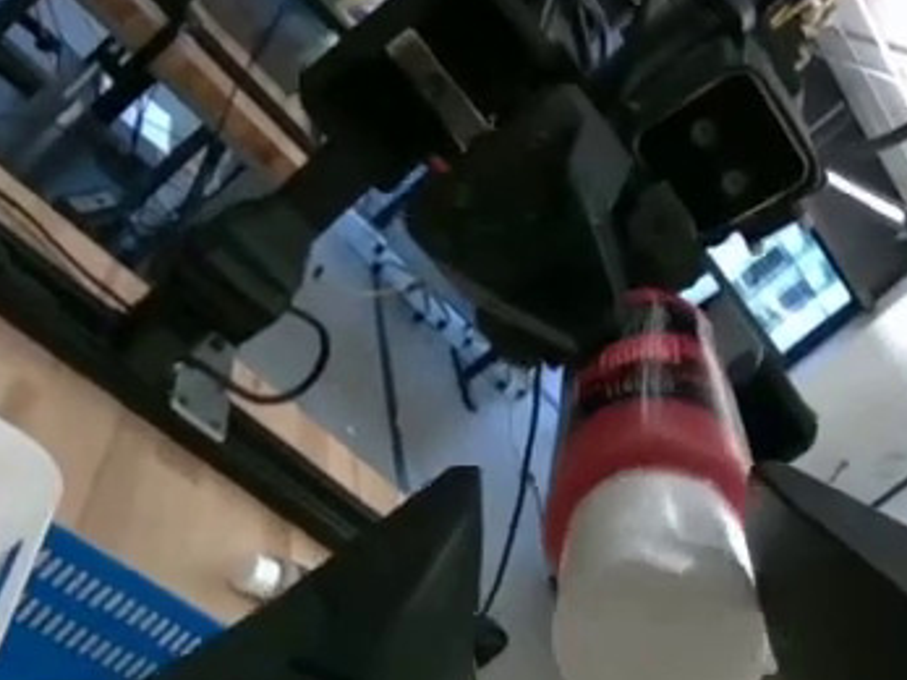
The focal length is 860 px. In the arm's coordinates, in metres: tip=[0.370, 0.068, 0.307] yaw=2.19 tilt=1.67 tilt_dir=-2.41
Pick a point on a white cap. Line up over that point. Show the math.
White cap: pixel (665, 605)
Where the gripper would land: (635, 510)
Offset right in the image ≈ 0.008 m
Offset up in the image ≈ -0.007 m
Image right, in the arm's axes = (cos(yaw), sin(yaw)) = (cos(2.19), sin(2.19)) = (-0.580, 0.814)
Image up, in the arm's axes = (-sin(yaw), cos(yaw)) = (-0.814, -0.580)
Move = offset right × image right + offset up × image up = 0.008 × (-0.580, 0.814) + (-0.007) × (-0.814, -0.580) = (0.001, 0.011) m
New position = tip + move = (0.370, 0.068) + (0.001, 0.011) = (0.371, 0.079) m
Length of the move = √(0.001² + 0.011²) = 0.011 m
Lined up to begin with (within 0.02 m)? 0.011 < 0.02, so yes
